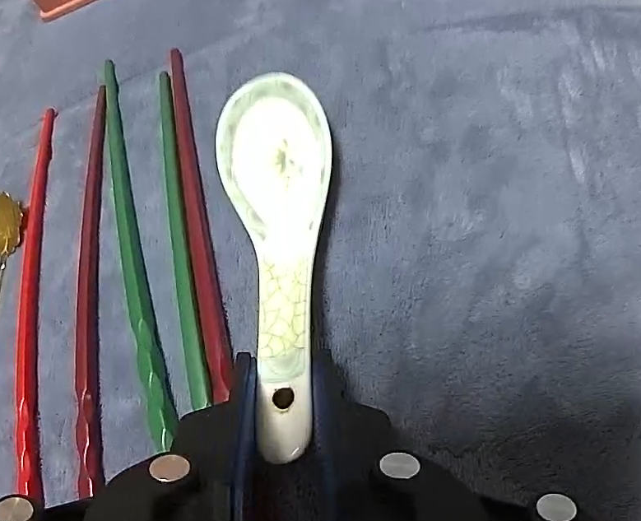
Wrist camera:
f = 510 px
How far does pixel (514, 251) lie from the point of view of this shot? Maybe 0.134m.
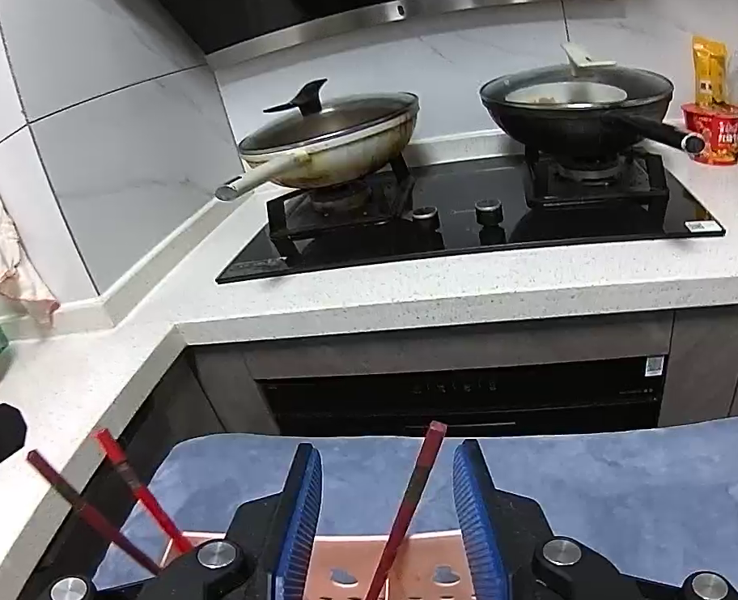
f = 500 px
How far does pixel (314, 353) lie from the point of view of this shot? Maybe 0.687m.
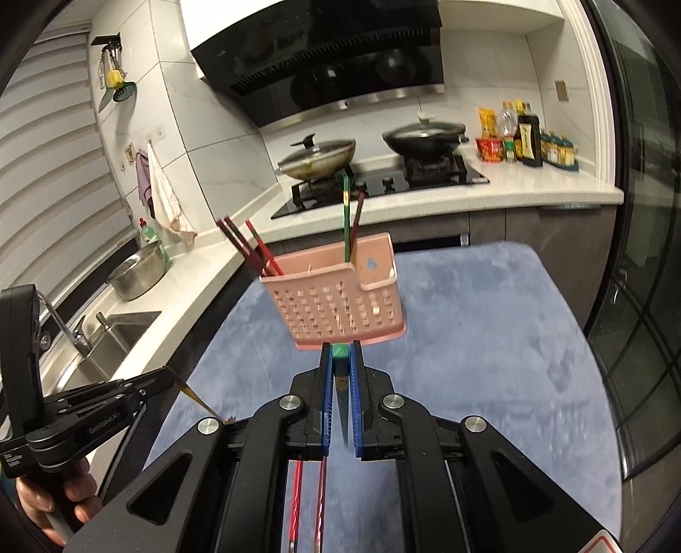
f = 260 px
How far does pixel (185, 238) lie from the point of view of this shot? Maybe 0.864m.
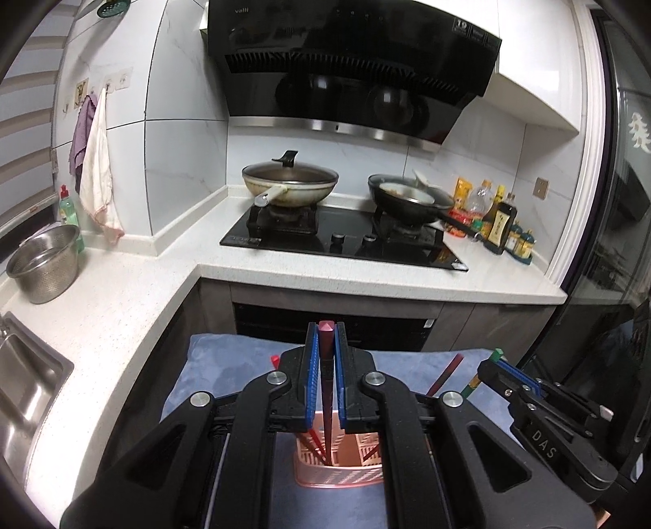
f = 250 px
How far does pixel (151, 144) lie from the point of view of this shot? Maybe 0.454m.
